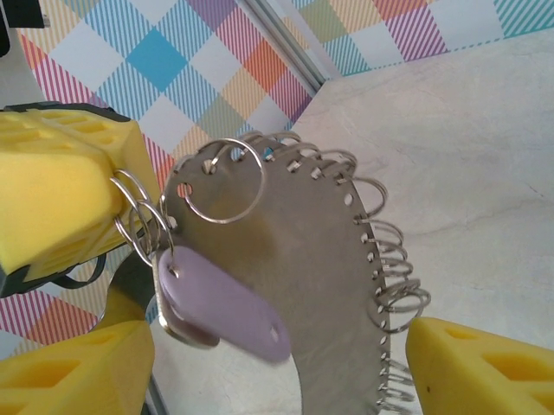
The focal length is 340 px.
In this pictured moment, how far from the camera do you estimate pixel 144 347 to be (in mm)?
88

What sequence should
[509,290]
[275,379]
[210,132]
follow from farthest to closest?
[210,132]
[275,379]
[509,290]

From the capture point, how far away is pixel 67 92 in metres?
0.597

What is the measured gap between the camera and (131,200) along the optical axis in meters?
0.086

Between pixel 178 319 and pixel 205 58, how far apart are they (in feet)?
2.396

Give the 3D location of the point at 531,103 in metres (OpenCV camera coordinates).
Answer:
(0.300, -0.122, 0.391)

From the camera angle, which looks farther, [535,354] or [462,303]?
[462,303]

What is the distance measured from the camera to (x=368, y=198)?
47.7 centimetres

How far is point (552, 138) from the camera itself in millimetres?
348

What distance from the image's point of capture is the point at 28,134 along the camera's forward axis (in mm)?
95

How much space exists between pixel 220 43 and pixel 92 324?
0.642m

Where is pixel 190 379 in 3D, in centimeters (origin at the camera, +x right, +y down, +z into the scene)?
(-12.2, 25.2, 49.7)

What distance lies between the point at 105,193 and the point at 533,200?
378mm

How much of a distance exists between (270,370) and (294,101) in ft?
2.111

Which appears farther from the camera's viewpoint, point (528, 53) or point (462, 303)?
point (528, 53)

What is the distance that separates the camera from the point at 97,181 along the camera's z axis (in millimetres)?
83

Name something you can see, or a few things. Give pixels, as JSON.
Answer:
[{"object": "lilac-headed key", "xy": [225, 313]}]

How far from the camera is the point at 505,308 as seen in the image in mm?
286
